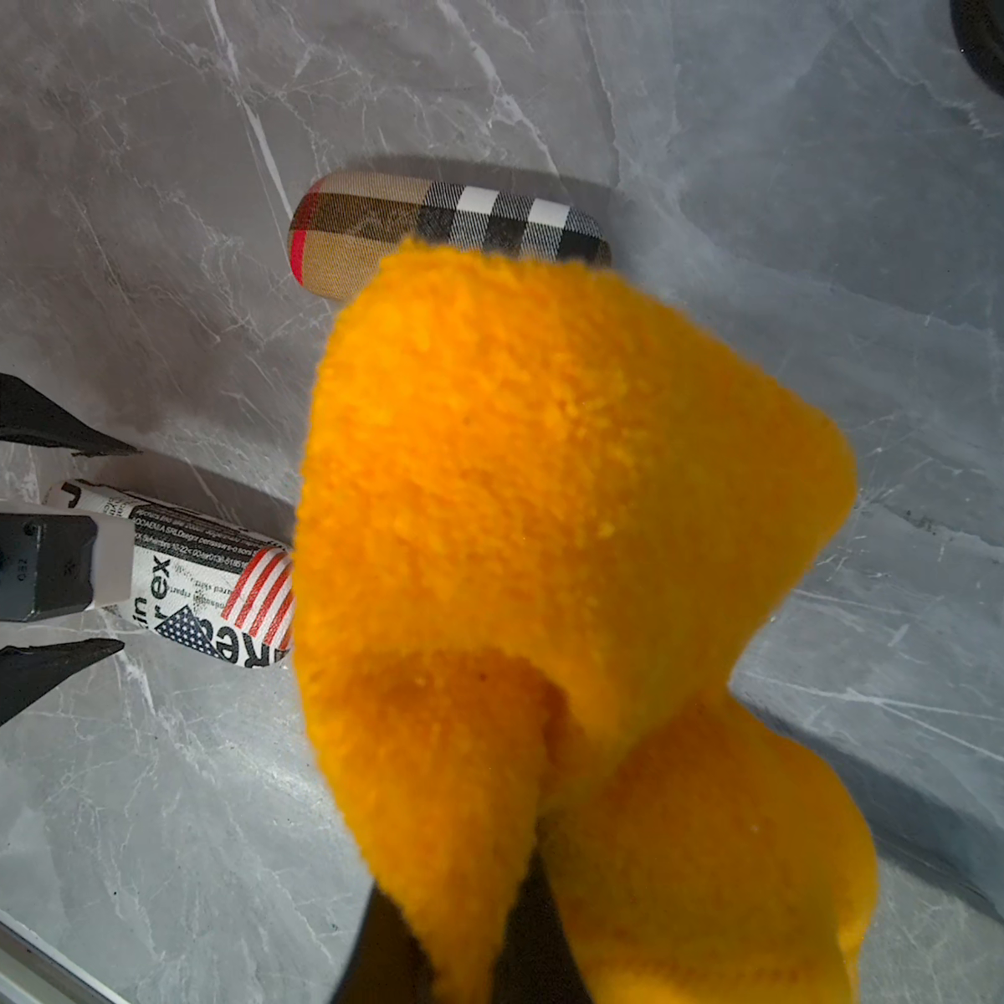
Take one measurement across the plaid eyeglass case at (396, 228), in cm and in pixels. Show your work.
Real size ≈ 13.8 cm
Opposite edges: (289, 243), (568, 206)
Size in pixels = √((568 − 289)² + (243 − 206)²) = 281 px
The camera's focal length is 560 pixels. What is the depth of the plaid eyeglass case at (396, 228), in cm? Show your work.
Depth = focal length × real size / size in pixels = 560 × 13.8 / 281 = 27.5 cm
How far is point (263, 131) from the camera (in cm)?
32.6
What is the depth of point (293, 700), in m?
0.304
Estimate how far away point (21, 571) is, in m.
0.190
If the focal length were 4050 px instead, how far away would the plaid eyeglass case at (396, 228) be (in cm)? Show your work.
Depth = focal length × real size / size in pixels = 4050 × 13.8 / 281 = 198.9 cm
